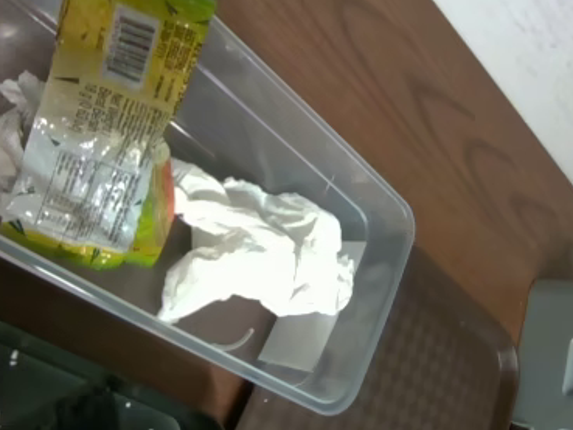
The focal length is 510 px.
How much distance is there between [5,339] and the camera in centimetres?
26.4

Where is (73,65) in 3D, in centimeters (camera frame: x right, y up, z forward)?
(-8.6, 6.1, 22.1)

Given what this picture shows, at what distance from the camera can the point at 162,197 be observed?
26.5 centimetres

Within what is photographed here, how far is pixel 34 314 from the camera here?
27.7 centimetres

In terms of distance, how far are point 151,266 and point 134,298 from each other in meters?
0.02

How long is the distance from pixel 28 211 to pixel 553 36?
1.573 ft

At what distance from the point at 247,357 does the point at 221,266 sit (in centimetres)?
8.8

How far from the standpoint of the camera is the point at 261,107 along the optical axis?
0.27 meters

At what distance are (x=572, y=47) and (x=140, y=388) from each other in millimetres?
488

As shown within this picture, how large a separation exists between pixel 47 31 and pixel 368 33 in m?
0.26

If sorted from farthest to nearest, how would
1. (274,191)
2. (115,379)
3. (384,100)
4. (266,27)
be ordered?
(384,100) > (266,27) > (274,191) > (115,379)

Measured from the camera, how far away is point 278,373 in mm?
307

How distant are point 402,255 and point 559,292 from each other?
34.3cm

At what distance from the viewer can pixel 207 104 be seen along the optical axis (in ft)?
0.95

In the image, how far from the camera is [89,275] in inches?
10.75

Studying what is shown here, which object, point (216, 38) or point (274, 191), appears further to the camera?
point (274, 191)

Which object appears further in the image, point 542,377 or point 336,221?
point 542,377

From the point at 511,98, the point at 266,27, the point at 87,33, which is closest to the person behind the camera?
the point at 87,33

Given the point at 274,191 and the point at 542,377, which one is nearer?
the point at 274,191

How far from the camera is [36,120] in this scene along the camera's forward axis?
0.716 feet

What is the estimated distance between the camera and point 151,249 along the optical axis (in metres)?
0.27

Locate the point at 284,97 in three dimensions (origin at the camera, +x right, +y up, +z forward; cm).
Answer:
(0.0, 6.0, 26.1)

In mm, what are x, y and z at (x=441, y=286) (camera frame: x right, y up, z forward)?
(144, -66, 451)
